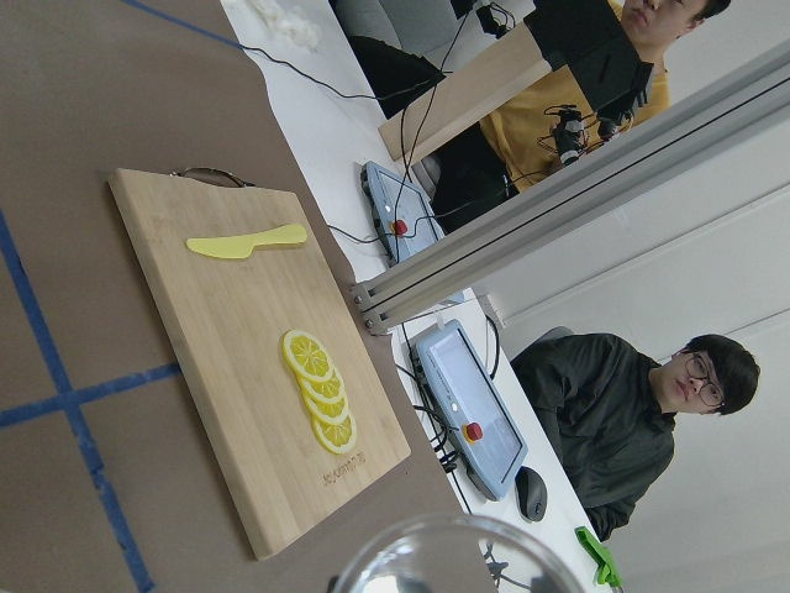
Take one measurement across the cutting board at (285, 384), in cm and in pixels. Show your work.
Real span ~ 32.2 cm
Opposite edges: (205, 184), (335, 509)
Span in pixels = sqrt((335 - 205)**2 + (509 - 184)**2) = 350 px
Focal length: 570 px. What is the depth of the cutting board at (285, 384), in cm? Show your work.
Distance = focal length * real span / span in pixels = 570 * 32.2 / 350 = 52.4 cm
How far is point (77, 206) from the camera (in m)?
0.44
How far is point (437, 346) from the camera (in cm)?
101.6
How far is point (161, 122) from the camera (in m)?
0.56
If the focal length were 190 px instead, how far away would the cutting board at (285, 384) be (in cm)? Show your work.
Distance = focal length * real span / span in pixels = 190 * 32.2 / 350 = 17.5 cm
